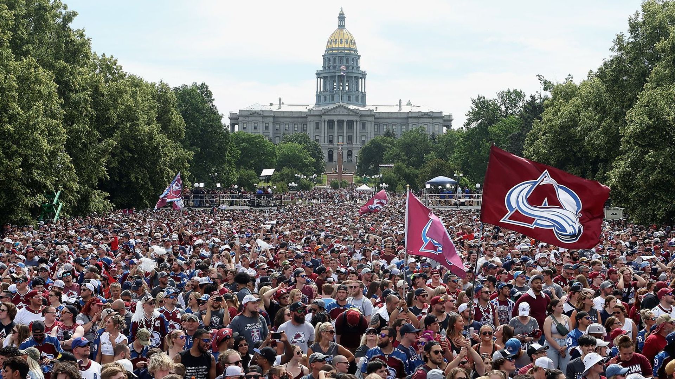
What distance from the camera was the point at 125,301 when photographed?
11562mm

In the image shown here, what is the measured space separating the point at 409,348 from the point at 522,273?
498 centimetres

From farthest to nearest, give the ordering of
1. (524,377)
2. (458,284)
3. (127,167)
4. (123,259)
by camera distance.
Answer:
(127,167)
(123,259)
(458,284)
(524,377)

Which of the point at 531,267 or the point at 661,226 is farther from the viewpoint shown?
the point at 661,226

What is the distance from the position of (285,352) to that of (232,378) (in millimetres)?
1440

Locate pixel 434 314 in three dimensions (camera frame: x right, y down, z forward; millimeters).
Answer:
(1150, 1489, 10602)

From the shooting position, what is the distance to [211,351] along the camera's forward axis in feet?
29.9

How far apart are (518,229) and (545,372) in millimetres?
3108

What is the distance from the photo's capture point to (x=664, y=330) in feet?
31.6

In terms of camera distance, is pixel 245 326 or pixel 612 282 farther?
pixel 612 282

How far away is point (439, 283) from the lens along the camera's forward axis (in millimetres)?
13570

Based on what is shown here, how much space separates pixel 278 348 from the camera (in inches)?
365

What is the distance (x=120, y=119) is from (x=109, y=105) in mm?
3416

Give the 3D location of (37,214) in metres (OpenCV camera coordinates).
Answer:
(-12.46, 1.05, 37.00)

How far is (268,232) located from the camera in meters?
26.3

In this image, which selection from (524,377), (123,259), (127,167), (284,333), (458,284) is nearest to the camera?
(524,377)

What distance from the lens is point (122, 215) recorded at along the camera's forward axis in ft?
130

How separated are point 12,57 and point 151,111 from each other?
23.2 meters

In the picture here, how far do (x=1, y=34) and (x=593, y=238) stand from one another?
2719cm

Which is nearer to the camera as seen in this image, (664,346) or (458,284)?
(664,346)

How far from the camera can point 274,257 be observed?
18500 millimetres

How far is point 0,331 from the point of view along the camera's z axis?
10.0 m

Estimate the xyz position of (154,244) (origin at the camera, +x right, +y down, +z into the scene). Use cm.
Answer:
(-430, 129, 2095)
